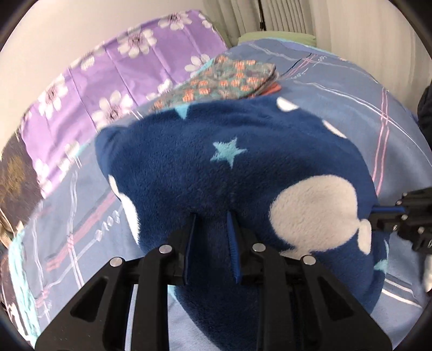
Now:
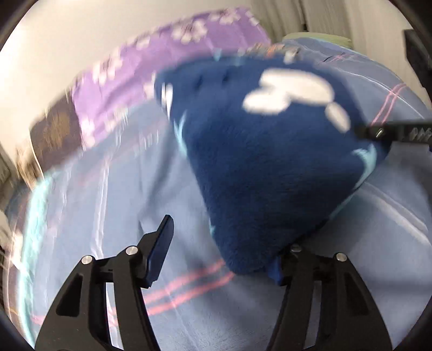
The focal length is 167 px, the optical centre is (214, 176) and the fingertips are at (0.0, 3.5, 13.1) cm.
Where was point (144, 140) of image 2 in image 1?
[103, 217]
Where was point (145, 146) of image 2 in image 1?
[106, 225]
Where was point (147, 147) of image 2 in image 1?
[108, 226]
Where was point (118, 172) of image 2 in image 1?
[87, 256]
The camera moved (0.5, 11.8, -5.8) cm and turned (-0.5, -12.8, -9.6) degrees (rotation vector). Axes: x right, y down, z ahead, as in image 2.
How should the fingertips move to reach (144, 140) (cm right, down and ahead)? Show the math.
In image 1: (103, 217)
Lens distortion: too large to triangulate
Depth by eye ≈ 32.7 cm
Right of the camera ≈ -14.8 cm
Down from the camera ≈ -7.6 cm
From the fingertips = (right, down, depth) − fingertips = (-14.8, -7.6, 32.7) − (0.0, 3.5, 13.1) = (-14.8, -11.1, 19.6) cm
Between the fingers? no
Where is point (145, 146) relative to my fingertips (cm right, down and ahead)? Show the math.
In image 1: (106, 225)
Lens distortion: too large to triangulate
Depth by eye ≈ 30.3 cm
Right of the camera ≈ -13.4 cm
Down from the camera ≈ -5.8 cm
From the fingertips = (right, down, depth) − fingertips = (-13.4, -5.8, 30.3) − (0.0, 3.5, 13.1) = (-13.4, -9.3, 17.2) cm
Between the fingers? no
